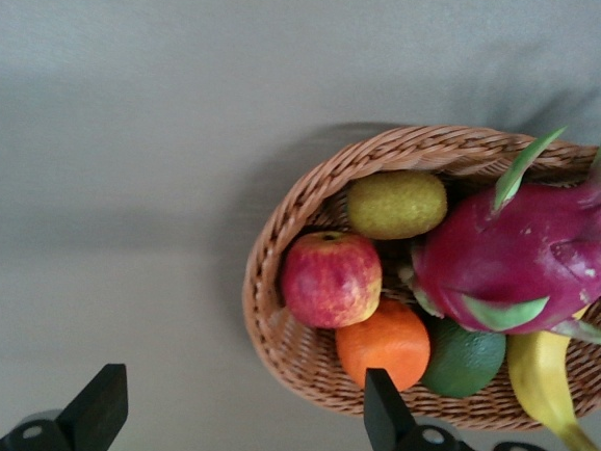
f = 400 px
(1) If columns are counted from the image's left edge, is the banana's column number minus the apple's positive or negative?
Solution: Positive.
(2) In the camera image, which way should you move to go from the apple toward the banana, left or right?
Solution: Right.
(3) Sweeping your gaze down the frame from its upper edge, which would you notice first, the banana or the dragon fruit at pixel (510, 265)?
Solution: The dragon fruit.
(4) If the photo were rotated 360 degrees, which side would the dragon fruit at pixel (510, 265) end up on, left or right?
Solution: Right.
